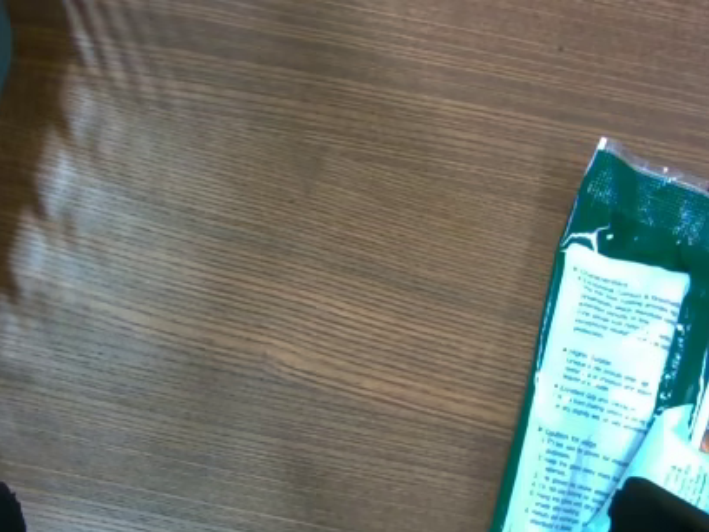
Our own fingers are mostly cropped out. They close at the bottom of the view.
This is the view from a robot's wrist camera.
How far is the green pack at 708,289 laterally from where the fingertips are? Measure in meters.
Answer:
right by 0.164
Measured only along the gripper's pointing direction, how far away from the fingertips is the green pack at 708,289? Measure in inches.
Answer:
5.6
